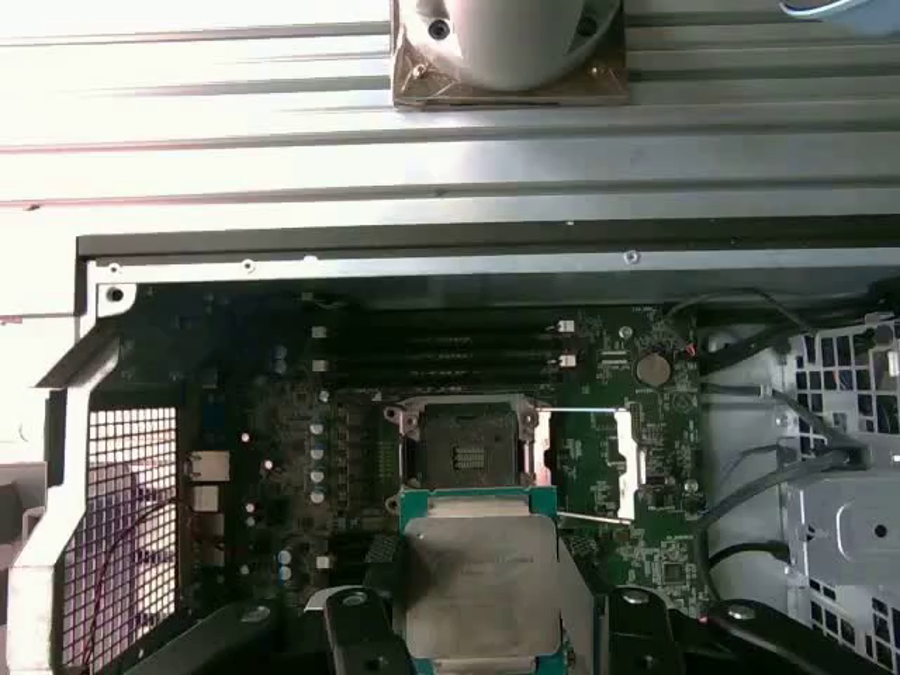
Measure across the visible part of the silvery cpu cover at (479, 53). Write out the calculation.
True size ≈ 15.3 cm
Edges: (393, 53), (623, 53)
Size in the image = 623 − 393 = 230 px
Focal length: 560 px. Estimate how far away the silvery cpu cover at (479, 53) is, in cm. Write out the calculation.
Distance = focal length × true size ÷ size in the image = 560 × 15.3 ÷ 230 = 37.3 cm
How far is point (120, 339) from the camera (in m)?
0.220
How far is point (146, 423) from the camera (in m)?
0.282
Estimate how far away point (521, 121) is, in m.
0.375
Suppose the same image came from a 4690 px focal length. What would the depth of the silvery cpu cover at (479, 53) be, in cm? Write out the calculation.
Distance = focal length × true size ÷ size in the image = 4690 × 15.3 ÷ 230 = 312.0 cm
